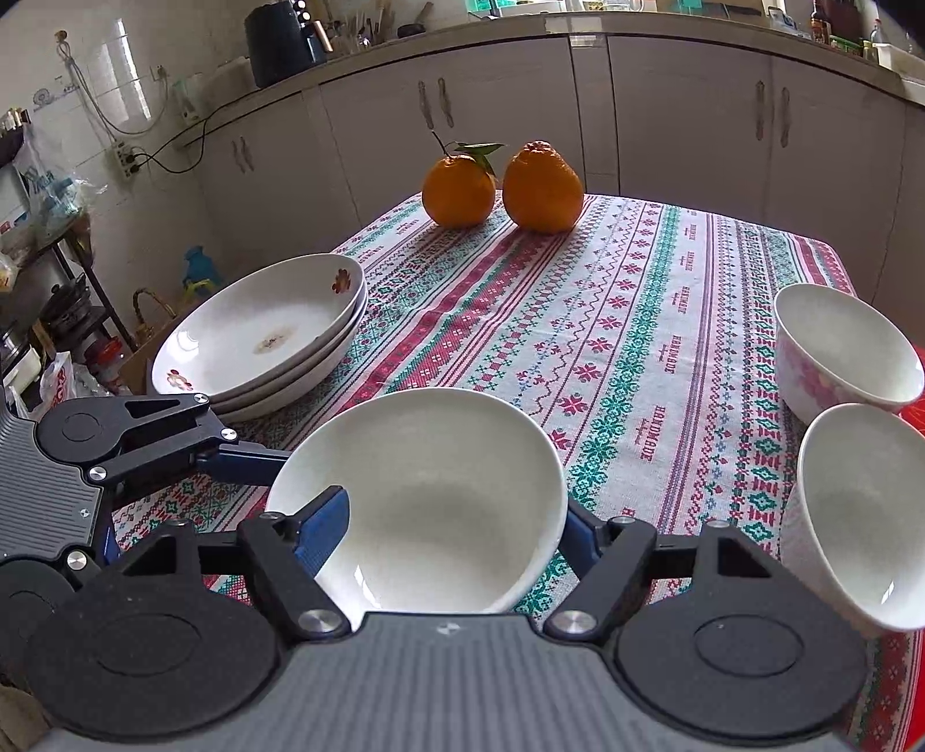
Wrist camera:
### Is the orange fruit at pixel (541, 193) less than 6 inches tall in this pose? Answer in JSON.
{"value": true}

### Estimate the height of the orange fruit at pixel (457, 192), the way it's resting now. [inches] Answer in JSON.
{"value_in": 2.9}

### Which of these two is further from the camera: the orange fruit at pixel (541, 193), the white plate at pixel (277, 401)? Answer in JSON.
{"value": "orange fruit"}

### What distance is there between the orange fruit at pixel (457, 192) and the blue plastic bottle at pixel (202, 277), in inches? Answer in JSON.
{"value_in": 59.5}

